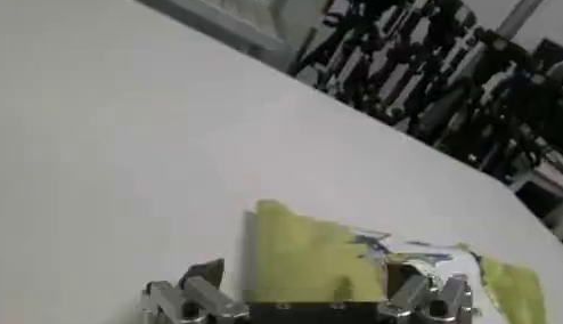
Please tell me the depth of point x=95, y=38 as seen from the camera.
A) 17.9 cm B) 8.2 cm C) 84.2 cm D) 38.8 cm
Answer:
D
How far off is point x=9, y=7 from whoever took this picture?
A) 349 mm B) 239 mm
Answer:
A
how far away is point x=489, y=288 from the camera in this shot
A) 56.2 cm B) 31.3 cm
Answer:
B
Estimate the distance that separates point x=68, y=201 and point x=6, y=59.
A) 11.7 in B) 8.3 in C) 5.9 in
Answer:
C
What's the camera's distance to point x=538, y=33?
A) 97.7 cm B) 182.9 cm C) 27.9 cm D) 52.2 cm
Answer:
B
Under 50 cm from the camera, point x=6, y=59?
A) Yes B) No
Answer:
A
